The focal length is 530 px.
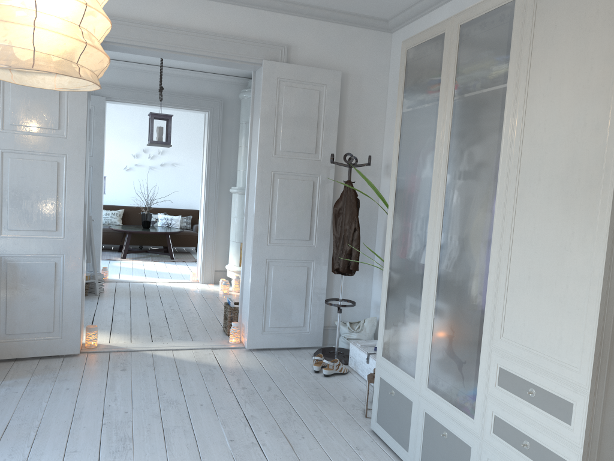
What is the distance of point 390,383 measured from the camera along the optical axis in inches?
113

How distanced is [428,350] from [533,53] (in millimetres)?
1357

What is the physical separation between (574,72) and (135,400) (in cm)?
289

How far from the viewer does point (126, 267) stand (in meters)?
8.23

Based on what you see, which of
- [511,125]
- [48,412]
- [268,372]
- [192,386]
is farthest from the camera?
[268,372]

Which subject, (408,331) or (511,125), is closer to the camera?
(511,125)

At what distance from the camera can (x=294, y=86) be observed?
4285mm

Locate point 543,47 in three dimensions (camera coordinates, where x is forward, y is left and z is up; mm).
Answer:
(1886, -839, 682)

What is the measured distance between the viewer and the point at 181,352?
167 inches

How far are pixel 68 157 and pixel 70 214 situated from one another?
41 cm

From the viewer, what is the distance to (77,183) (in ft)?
12.6

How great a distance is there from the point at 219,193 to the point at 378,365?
477 cm

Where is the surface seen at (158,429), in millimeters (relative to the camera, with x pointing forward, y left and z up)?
(2896, 808, -1030)

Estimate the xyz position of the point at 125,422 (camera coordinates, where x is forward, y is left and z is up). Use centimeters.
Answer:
(294, 101, -101)

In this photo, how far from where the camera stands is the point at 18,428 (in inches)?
110

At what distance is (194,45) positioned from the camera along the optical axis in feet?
13.3

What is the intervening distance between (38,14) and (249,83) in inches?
228

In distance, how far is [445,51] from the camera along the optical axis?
8.11 ft

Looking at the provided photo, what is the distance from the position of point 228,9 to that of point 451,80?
2388mm

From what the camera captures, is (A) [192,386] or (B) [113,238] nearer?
(A) [192,386]

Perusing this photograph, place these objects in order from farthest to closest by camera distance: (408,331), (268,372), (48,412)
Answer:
1. (408,331)
2. (268,372)
3. (48,412)

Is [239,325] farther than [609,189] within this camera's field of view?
Yes

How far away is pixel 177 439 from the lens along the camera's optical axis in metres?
2.80
